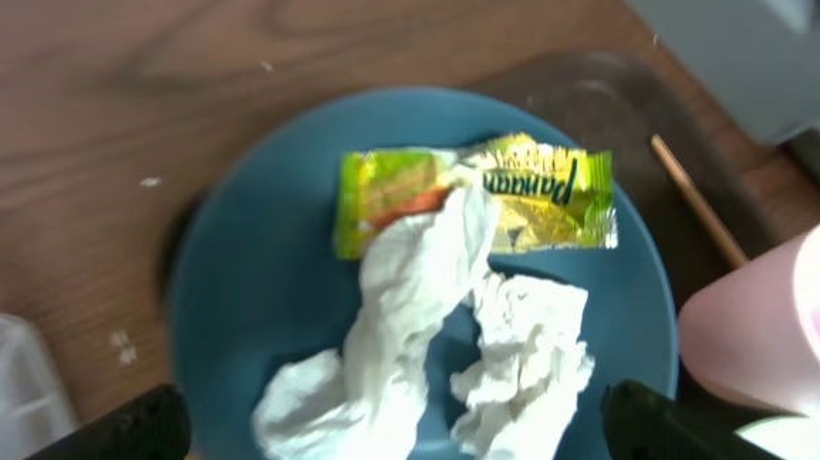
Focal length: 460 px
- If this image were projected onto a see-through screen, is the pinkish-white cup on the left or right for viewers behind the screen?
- Left.
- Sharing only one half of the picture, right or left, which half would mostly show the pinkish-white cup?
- Right.
